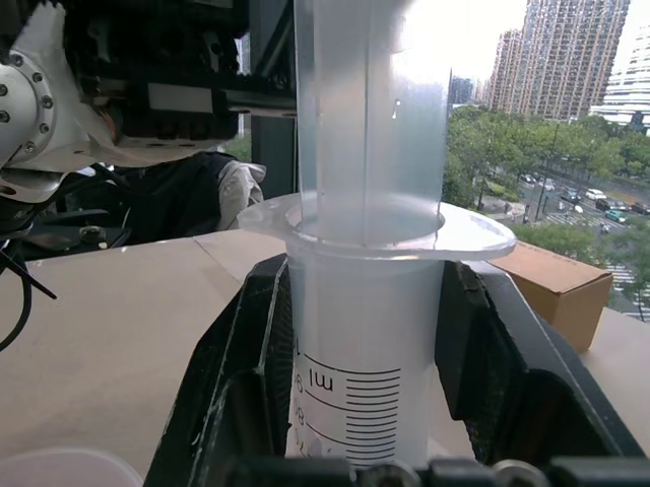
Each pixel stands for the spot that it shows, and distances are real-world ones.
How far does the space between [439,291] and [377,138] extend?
34 millimetres

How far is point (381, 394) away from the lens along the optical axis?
84 mm

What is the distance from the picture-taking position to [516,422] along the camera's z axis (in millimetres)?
61

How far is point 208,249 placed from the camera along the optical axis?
58.6 cm

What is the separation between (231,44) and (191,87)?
0.02 m

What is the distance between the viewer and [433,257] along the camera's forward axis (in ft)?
0.24

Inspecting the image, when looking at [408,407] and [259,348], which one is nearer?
[259,348]

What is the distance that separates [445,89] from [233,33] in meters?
0.08

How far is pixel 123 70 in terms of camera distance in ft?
0.35

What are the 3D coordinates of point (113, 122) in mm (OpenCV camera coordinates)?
(-59, -35, 114)

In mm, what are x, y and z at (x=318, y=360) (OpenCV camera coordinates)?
(0, 25, 84)

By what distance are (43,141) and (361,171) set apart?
18.5 cm

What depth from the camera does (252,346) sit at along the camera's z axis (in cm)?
6.4

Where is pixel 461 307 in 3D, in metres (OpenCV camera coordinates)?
(0.026, 0.012, 0.074)

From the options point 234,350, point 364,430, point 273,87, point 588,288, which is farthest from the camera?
point 588,288

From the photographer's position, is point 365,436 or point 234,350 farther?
point 365,436

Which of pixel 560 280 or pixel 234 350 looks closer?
pixel 234 350

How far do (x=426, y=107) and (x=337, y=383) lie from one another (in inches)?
2.24

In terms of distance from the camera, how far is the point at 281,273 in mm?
85

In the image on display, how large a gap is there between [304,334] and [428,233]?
33mm

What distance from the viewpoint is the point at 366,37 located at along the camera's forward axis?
64 mm

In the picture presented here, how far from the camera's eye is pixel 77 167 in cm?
21.6

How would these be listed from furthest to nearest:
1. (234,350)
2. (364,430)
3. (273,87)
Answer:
(273,87) → (364,430) → (234,350)
